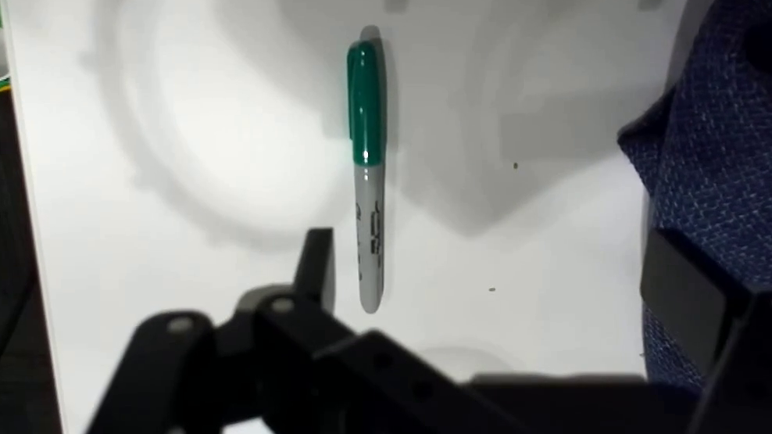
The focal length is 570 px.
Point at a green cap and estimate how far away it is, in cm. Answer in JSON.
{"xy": [362, 55], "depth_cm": 21.9}
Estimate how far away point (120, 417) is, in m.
0.086
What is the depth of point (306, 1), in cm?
21.7
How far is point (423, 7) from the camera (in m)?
0.221
